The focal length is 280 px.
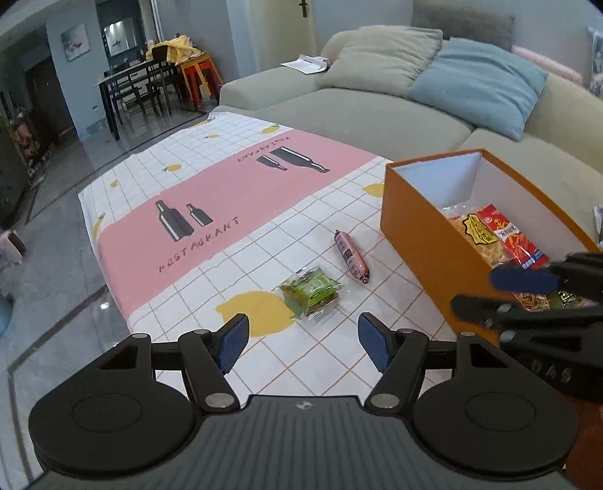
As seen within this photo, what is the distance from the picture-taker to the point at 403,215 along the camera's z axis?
1.149ft

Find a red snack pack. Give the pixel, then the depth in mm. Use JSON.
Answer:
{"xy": [516, 240], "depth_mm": 333}

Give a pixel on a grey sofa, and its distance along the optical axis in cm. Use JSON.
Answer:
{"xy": [357, 113], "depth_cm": 80.8}

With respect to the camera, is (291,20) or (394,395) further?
(291,20)

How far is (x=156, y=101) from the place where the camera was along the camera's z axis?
3.056 metres

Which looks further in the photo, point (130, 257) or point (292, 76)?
point (292, 76)

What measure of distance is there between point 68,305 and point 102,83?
2625mm

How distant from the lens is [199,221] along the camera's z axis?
49.7cm

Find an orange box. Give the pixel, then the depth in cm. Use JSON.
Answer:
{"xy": [418, 240], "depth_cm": 33.0}

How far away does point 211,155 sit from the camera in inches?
27.50

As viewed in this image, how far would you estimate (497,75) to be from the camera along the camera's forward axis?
636 mm

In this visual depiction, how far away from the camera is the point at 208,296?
373 millimetres

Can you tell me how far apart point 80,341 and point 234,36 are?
259.4cm

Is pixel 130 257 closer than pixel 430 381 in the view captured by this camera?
No

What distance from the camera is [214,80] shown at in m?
2.388

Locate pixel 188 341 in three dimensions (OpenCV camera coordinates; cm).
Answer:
(-4.1, 3.2, 9.1)

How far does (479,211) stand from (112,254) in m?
0.671

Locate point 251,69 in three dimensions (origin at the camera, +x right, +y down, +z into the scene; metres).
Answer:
(-0.490, -1.748, 2.263)

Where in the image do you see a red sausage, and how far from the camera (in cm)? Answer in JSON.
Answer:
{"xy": [352, 256], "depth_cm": 37.2}

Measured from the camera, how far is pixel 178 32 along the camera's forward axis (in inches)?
96.97

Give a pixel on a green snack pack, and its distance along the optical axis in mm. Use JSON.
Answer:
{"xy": [311, 291], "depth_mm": 327}

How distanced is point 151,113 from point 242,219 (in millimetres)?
3650

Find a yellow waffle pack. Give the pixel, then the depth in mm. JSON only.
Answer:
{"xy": [477, 233], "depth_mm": 327}
